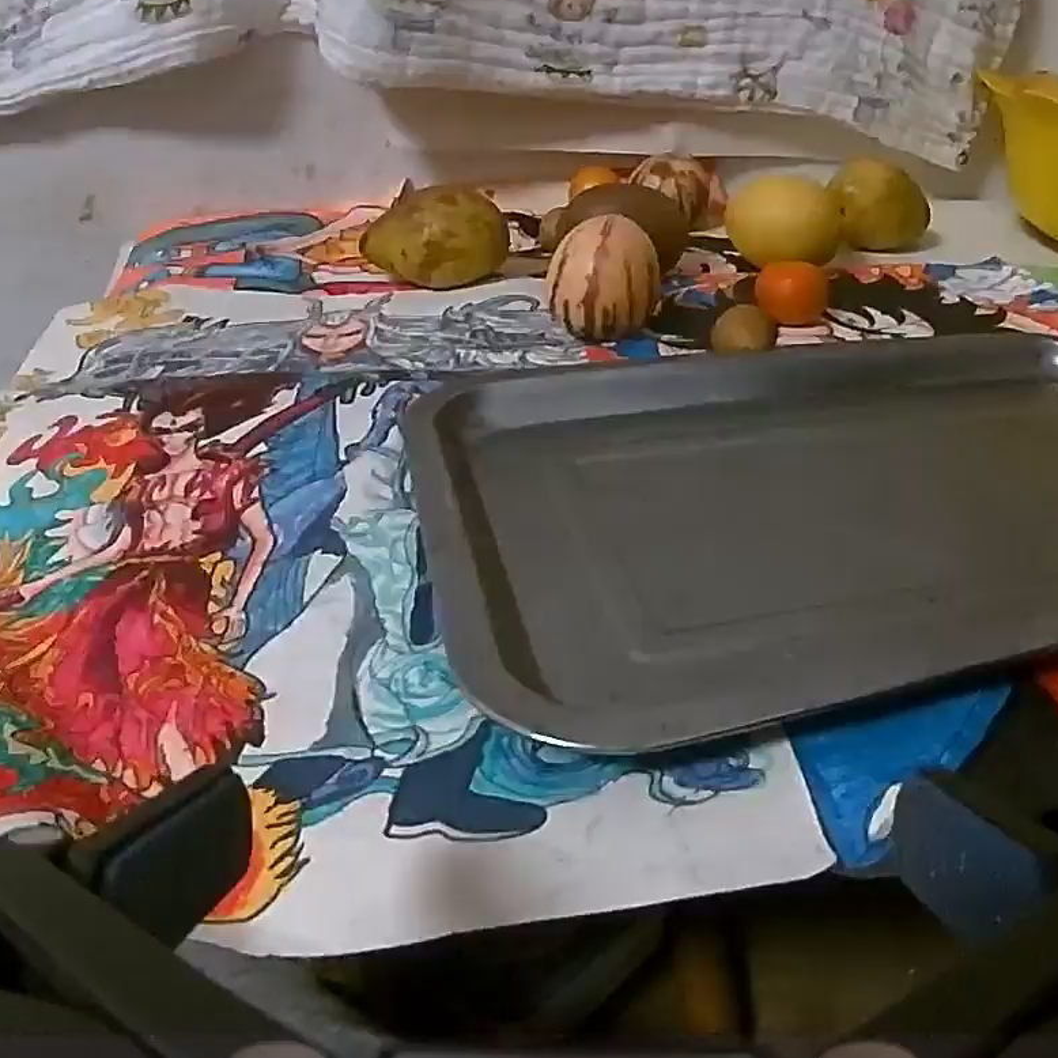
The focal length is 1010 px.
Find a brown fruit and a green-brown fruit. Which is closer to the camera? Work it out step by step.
Brown fruit: pixel (604, 278), depth ≈ 41.6 cm
Green-brown fruit: pixel (445, 235), depth ≈ 46.9 cm
Comparison: 41.6 < 46.9
Answer: brown fruit
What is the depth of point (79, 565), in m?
0.294
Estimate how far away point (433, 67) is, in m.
0.515
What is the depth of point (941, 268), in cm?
53.1
